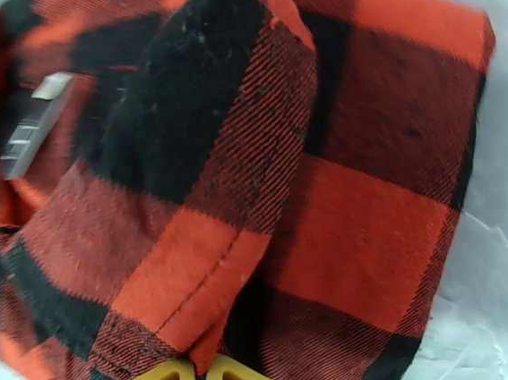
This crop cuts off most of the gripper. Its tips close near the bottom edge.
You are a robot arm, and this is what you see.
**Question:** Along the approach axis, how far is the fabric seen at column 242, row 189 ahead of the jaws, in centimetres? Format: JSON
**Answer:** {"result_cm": 1.8}

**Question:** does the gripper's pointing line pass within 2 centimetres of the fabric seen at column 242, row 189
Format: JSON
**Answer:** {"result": false}

